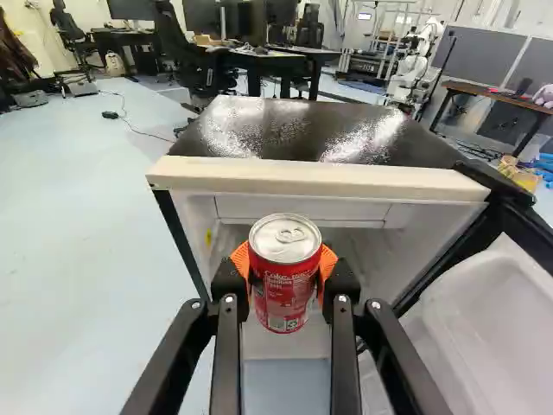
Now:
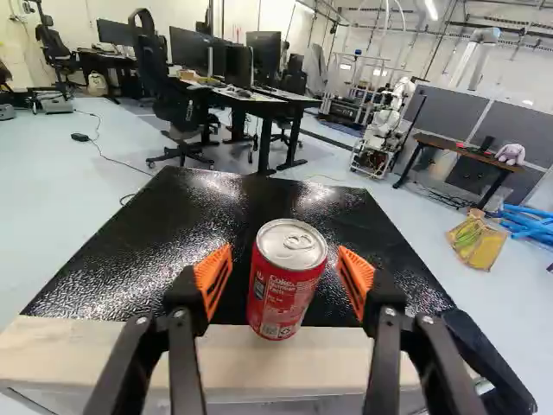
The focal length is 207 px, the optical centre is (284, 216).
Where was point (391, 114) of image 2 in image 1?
[418, 60]
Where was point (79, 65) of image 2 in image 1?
[94, 46]
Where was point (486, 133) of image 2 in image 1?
[522, 75]
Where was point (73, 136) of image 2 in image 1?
[103, 114]
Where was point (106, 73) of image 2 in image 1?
[121, 52]
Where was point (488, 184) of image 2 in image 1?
[524, 132]
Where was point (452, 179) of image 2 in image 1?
[484, 130]
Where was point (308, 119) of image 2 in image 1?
[326, 80]
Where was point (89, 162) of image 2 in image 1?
[121, 136]
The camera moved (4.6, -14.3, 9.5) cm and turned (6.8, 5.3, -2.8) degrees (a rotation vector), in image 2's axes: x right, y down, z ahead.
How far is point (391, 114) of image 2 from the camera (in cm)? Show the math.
Match in image 1: (418, 60)
Lens distortion: small
Corrected for the turn = (418, 60) rotated by (-6.8, -5.3, 2.8) degrees = (390, 107)
Disparity in y = 107 - 114 = -7 px, too small to triangulate
Depth by eye ≈ 236.5 cm
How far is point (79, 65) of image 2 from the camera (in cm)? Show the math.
Match in image 1: (94, 46)
Lens distortion: too large to triangulate
Depth by eye ≈ 408.8 cm
